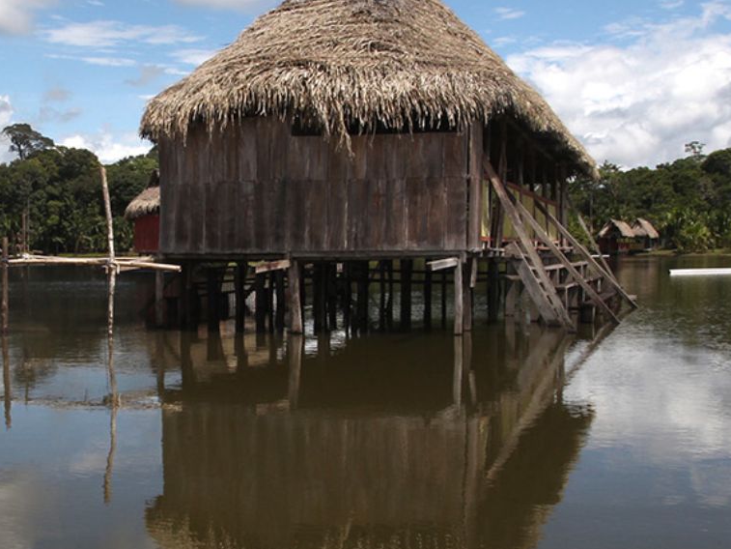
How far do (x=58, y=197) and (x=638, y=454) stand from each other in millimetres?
48494

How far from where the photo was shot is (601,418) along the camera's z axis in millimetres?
9860

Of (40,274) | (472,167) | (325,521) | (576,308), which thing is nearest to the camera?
(325,521)

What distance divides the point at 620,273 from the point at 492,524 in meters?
33.8

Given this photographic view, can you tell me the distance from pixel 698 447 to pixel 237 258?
8557 millimetres

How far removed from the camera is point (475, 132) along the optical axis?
15.0 m

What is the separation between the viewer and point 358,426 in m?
9.32

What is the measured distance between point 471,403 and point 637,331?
27.2 ft

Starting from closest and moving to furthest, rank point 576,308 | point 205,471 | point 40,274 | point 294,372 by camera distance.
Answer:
1. point 205,471
2. point 294,372
3. point 576,308
4. point 40,274

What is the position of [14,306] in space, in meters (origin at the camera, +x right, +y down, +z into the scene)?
(-8.91, 0.80, 24.07)

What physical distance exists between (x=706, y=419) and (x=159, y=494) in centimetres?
549

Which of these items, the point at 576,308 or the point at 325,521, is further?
the point at 576,308

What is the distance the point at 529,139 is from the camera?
19.1 m

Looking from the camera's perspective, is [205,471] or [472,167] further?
[472,167]

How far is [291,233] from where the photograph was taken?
49.8 feet

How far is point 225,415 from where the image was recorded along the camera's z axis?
9.75 m

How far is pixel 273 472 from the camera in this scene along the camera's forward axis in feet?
24.7

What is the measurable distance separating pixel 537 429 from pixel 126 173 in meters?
48.3

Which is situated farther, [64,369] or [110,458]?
[64,369]

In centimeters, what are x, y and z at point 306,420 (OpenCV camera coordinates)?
(-58, 141, 952)

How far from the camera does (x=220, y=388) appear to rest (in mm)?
11386

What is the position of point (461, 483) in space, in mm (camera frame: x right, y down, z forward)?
(667, 1523, 7361)

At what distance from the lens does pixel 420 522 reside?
637 cm
